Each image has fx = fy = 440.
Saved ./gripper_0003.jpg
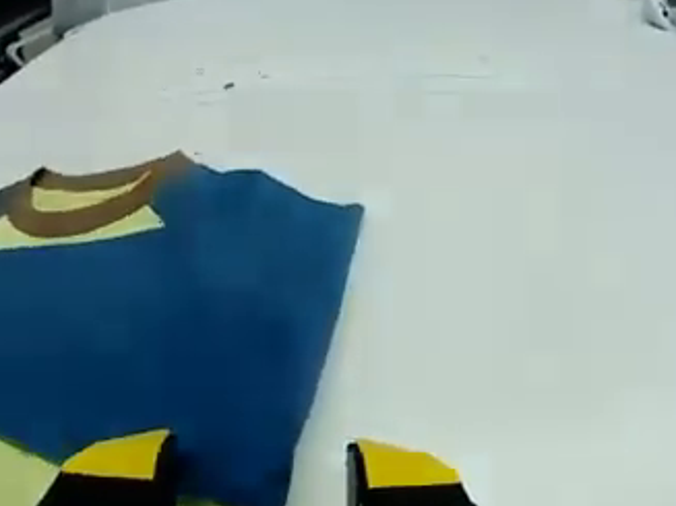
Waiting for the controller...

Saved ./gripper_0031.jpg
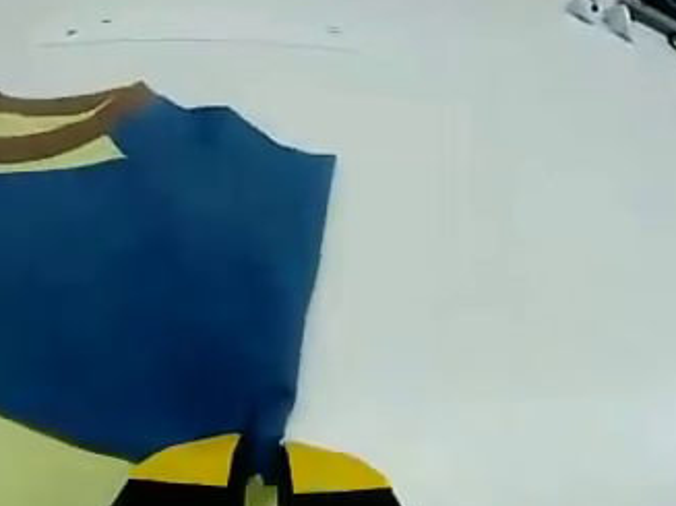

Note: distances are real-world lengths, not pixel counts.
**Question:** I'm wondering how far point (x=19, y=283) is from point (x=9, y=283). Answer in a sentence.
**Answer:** A string stretched from point (x=9, y=283) to point (x=19, y=283) would measure 0.5 cm.

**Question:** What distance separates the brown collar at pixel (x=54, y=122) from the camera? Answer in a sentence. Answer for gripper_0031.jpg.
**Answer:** The brown collar at pixel (x=54, y=122) lies at roughly 20.0 cm from the camera.

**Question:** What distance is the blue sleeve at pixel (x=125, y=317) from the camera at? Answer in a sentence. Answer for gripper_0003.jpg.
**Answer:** The estimated depth of the blue sleeve at pixel (x=125, y=317) from the camera is 16.9 cm.

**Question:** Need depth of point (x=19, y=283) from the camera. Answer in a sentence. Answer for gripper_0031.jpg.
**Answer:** Point (x=19, y=283) lies at roughly 13.1 cm from the camera.

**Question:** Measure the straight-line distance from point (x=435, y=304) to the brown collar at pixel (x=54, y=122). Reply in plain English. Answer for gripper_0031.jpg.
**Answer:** Straight-line distance, point (x=435, y=304) to the brown collar at pixel (x=54, y=122): 21.9 cm.

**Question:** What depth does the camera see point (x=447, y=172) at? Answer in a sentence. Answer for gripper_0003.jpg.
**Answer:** From where the picture was taken, point (x=447, y=172) is about 23.9 cm away.

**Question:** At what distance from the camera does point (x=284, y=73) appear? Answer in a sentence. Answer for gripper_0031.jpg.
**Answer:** The camera is separated from point (x=284, y=73) by 26.5 cm.

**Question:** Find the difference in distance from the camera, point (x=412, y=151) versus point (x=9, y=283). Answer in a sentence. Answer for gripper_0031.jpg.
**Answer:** Point (x=412, y=151) is farther from the camera than point (x=9, y=283) by 9.7 cm.

